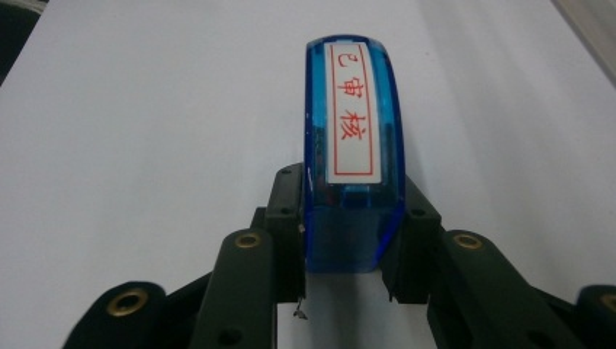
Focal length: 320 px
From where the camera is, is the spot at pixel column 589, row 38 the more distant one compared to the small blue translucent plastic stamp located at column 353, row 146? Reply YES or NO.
YES
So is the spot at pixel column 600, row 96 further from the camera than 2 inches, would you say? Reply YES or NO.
YES
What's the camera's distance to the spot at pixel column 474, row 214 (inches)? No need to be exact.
The spot at pixel column 474, row 214 sits about 4 inches away.
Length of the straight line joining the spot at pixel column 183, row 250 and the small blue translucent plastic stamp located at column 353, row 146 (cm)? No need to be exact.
Best guess: 8 centimeters.
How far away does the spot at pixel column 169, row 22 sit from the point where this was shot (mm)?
I'd estimate 176 millimeters.
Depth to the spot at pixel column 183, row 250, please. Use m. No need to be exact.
It's roughly 0.11 meters from the lens.
